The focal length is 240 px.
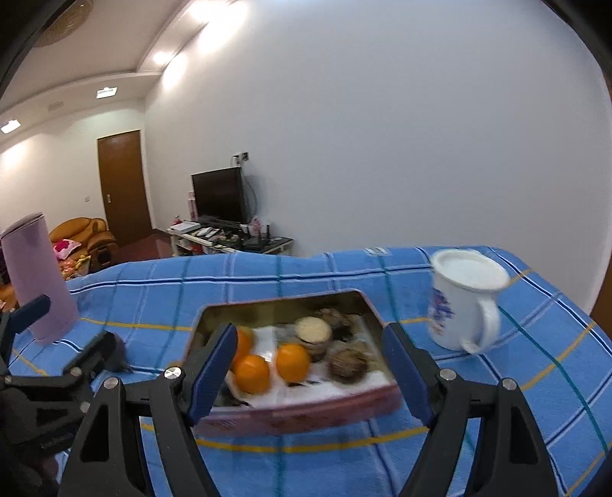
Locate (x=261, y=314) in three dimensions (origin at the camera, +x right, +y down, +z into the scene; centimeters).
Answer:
(-5.9, 6.3, 28.4)

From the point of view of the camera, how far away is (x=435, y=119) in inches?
33.07

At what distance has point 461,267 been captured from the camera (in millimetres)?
234

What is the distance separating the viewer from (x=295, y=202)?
1542mm

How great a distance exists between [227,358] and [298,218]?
1.52 meters

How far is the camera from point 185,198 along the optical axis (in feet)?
8.41

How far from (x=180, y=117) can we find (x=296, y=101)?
1.88m

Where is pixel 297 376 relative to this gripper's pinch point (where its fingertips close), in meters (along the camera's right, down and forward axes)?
(-0.012, 0.071, 0.076)

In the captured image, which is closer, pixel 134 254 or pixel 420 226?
pixel 420 226

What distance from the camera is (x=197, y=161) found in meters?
2.14

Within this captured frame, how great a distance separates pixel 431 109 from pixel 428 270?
0.98 meters

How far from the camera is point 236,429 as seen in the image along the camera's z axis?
15.0cm

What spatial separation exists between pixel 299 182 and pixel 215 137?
1104mm

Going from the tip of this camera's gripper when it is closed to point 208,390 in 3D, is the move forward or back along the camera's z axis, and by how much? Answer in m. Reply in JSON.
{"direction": "back", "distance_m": 0.056}

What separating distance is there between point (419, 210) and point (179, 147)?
2.74 meters

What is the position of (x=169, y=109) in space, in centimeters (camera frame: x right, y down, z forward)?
(-188.2, -208.4, 224.5)

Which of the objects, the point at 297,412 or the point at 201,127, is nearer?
the point at 297,412

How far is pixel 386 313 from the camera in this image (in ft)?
1.00

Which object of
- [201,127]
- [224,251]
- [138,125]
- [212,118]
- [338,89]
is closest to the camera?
[338,89]

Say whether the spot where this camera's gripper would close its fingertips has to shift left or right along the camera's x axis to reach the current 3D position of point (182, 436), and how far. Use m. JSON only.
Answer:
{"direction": "left", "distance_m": 0.036}

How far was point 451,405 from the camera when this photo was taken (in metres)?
0.06

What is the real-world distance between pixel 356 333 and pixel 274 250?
1299 mm

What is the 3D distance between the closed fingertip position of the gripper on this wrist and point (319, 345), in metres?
0.11

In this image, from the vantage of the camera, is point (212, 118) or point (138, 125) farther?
point (138, 125)

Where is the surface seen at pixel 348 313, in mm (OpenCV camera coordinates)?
(52, 65, 302)

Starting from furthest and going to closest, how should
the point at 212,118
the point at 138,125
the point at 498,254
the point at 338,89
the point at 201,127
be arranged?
the point at 138,125, the point at 201,127, the point at 212,118, the point at 338,89, the point at 498,254

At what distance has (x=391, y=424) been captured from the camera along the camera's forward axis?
0.528 ft
